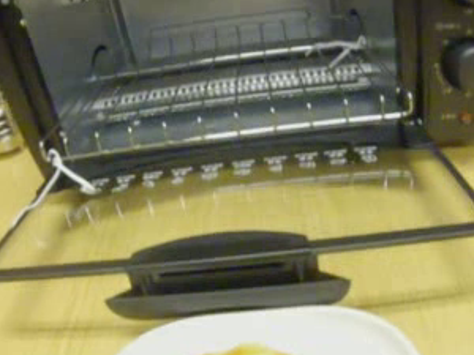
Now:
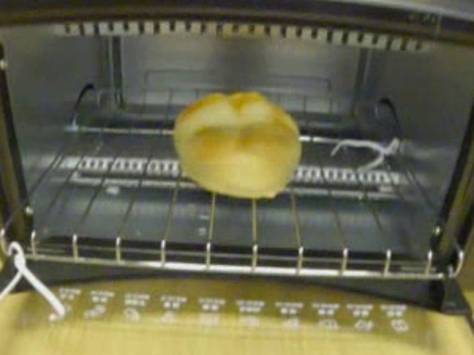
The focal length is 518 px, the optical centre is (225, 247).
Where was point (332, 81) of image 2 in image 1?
[310, 9]
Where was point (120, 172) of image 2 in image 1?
[137, 105]
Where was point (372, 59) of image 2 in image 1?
out of view
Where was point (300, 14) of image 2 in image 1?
out of view
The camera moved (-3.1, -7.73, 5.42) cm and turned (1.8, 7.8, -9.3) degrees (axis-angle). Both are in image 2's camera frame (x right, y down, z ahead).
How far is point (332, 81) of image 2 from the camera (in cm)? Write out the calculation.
In image 1: (310, 9)
Lens distortion: too large to triangulate
Depth ≈ 40.8 cm
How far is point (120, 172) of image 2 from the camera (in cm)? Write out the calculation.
In image 1: (137, 105)
Lens distortion: too large to triangulate
Depth ≈ 34.8 cm
